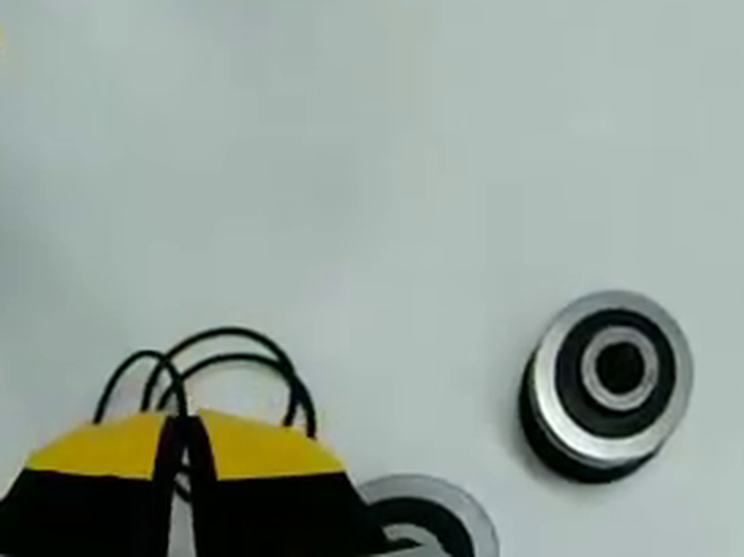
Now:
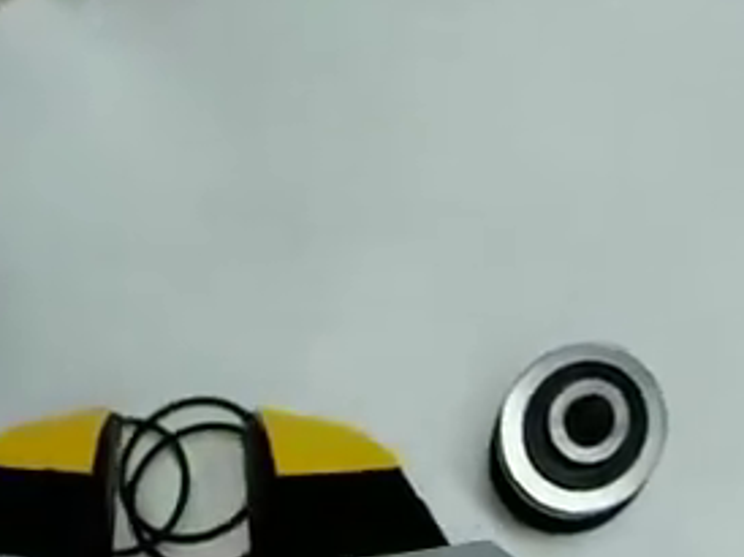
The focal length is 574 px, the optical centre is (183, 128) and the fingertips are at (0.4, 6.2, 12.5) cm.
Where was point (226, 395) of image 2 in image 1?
[253, 326]
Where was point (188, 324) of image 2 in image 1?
[215, 256]
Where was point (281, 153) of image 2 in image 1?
[308, 91]
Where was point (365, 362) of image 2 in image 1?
[394, 302]
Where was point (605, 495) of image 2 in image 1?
[633, 445]
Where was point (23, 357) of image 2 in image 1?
[46, 288]
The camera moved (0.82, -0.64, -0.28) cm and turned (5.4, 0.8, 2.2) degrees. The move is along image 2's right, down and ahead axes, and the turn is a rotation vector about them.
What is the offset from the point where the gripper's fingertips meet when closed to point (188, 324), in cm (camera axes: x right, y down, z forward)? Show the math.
Match in image 1: (215, 256)
Lens distortion: small
Corrected for the turn = (215, 256) rotated by (-5.4, -0.8, -2.2) degrees = (214, 313)
Disparity in x = 214 - 188 = 26 px
Pixels from centre = 214 - 183 = 31 px
Depth = (focal length · move right - pixels from centre · move ahead) / disparity = (574 · 0.82 - 31 · (-0.28)) / 26 = (470.68 - (-8.68)) / 26 = 479.36 / 26 = 18.4 cm
Right of the camera ≈ 0.2 cm
Down from the camera ≈ 6.6 cm
Offset = (right, down, depth) - fingertips = (0.2, 6.6, 18.4) - (0.4, 6.2, 12.5) = (-0.2, 0.4, 5.9) cm
Would the fingertips close on that exact spot? no
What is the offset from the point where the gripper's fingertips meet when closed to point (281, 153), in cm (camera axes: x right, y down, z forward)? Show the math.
Match in image 1: (308, 91)
Lens distortion: too large to triangulate
Depth by eye ≈ 21.9 cm
Right of the camera = (x - centre x) · depth / focal length = (281 - 183) · 21.9 / 574 = 3.7 cm
Down from the camera = (y - centre y) · depth / focal length = (153 - 128) · 21.9 / 574 = 1.0 cm
Offset = (right, down, depth) - fingertips = (3.7, 1.0, 21.9) - (0.4, 6.2, 12.5) = (3.3, -5.2, 9.4) cm
Would the fingertips close on that exact spot? no
